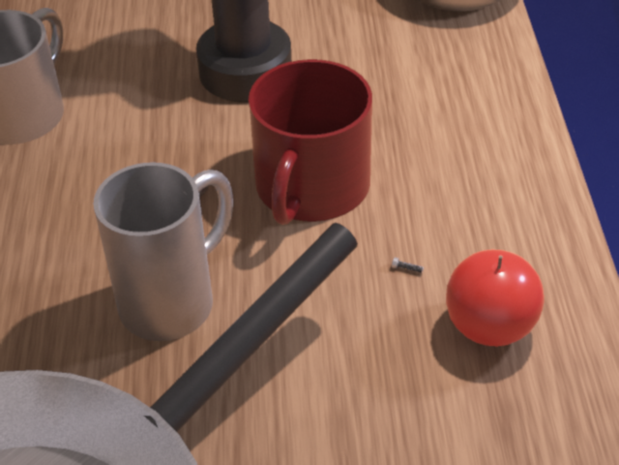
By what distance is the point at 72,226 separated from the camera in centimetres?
80.5

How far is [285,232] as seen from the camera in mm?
796

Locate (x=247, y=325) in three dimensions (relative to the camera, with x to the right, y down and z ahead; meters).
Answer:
(-0.038, 0.056, 0.661)

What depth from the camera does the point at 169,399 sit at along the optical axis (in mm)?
639

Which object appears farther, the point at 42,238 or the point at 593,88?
the point at 593,88

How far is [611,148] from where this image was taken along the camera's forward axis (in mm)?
1739

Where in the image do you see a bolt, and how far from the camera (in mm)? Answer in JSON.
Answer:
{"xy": [406, 265], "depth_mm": 763}

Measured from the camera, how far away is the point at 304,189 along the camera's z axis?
77.9 centimetres

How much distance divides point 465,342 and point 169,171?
22.4 centimetres

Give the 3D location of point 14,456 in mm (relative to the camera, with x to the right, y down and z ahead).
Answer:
(-180, 136, 664)

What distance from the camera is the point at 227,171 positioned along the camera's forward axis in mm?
842

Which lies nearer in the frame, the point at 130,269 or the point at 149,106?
the point at 130,269

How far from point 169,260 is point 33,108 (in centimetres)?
24.8

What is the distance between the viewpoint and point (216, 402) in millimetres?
693

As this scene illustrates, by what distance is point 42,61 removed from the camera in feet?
2.756

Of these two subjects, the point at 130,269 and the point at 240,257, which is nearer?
the point at 130,269

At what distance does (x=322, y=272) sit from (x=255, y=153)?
143mm

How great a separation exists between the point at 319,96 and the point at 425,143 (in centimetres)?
9.6
